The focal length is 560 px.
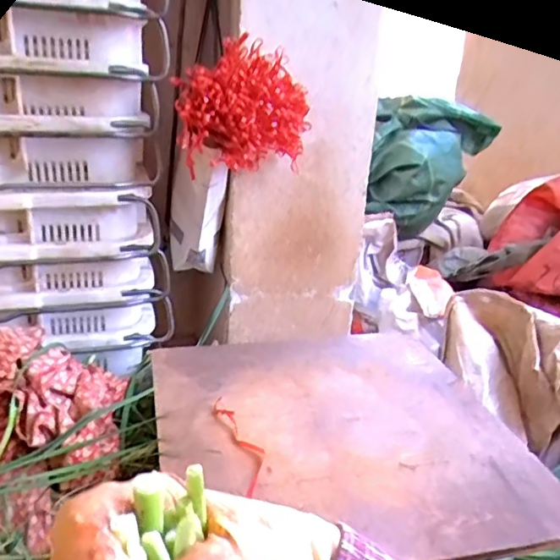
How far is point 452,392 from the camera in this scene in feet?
2.470

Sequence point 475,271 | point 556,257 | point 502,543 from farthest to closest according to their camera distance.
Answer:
point 475,271 > point 556,257 > point 502,543

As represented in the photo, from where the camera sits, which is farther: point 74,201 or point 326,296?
point 326,296

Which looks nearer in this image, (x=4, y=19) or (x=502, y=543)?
(x=502, y=543)

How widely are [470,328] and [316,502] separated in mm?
649

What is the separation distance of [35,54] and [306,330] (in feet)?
2.105

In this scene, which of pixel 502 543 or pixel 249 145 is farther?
pixel 249 145

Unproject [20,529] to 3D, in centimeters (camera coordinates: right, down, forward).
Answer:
(-28.6, 27.5, 61.7)

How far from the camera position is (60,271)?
87.6 centimetres

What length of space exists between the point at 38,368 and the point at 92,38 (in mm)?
448

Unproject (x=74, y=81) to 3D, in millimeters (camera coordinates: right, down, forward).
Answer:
(-292, -282, 798)

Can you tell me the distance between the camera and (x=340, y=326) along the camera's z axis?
109.4 cm

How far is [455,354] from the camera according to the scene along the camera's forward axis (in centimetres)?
107.9

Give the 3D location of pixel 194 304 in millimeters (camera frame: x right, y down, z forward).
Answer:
(-206, 60, 1346)

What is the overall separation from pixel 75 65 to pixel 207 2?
0.860ft

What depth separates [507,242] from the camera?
1.421 metres

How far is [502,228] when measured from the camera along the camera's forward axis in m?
1.447

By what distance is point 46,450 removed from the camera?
645 mm

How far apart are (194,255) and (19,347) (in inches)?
13.75

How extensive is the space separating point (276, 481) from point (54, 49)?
0.634 m

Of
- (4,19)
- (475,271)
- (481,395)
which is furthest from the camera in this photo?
(475,271)

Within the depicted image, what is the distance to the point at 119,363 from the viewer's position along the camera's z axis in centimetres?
95.1

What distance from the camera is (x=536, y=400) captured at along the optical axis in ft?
3.372
